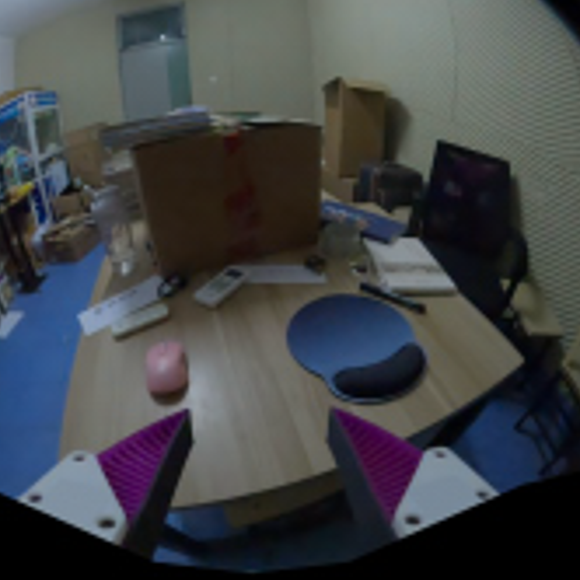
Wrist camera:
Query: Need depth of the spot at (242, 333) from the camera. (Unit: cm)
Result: about 52.3 centimeters
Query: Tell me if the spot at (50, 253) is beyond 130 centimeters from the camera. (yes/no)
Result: yes
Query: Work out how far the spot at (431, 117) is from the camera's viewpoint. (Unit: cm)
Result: about 174.5 centimeters
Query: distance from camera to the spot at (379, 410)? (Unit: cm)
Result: about 39.3 centimeters
